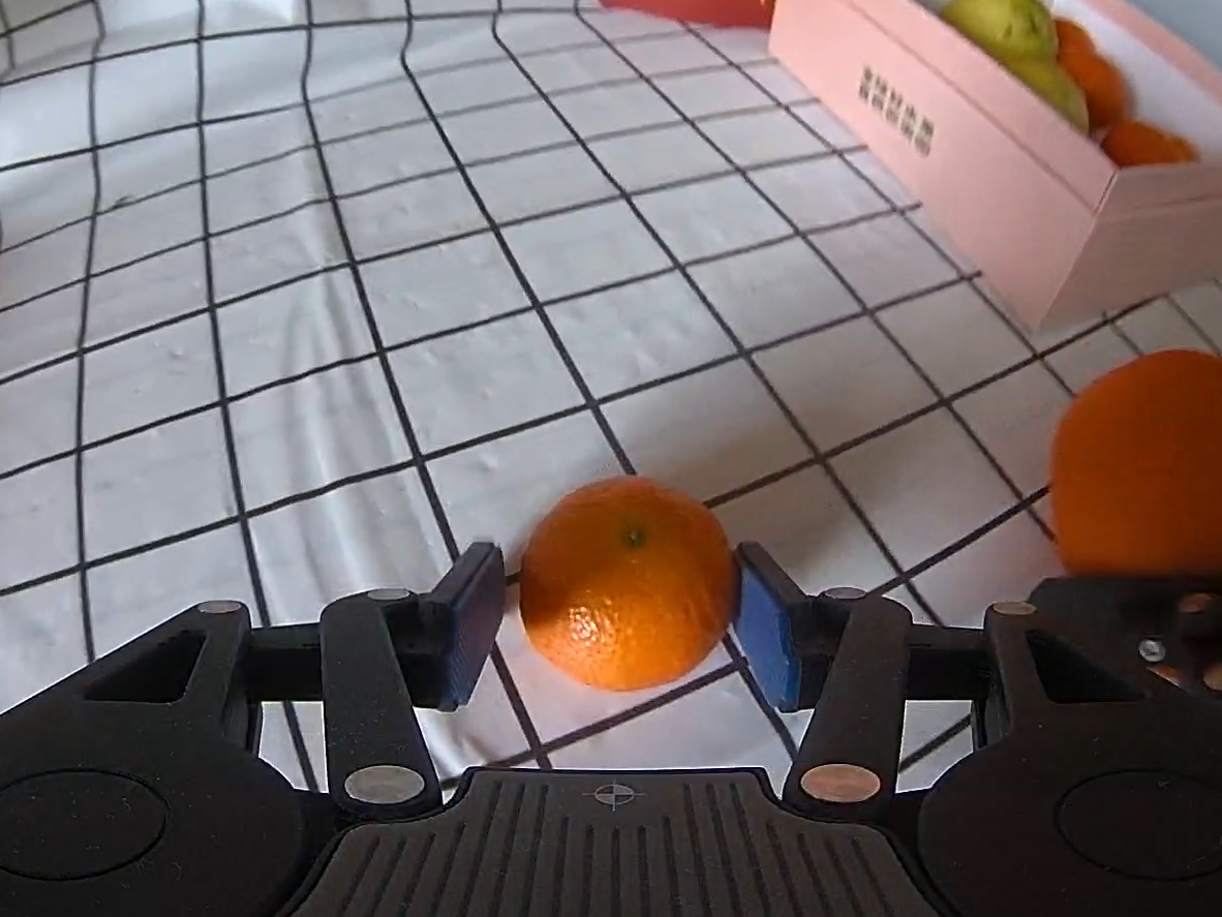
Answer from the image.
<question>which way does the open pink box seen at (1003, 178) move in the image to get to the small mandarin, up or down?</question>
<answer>down</answer>
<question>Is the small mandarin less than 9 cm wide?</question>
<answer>yes</answer>
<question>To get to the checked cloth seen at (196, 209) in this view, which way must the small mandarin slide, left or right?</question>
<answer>left</answer>
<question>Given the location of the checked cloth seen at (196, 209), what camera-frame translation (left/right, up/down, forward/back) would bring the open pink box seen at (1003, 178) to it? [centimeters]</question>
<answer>left: 28.1, down: 0.5, forward: 2.1</answer>
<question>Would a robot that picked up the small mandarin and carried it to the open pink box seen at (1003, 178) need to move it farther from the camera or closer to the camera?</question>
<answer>farther</answer>
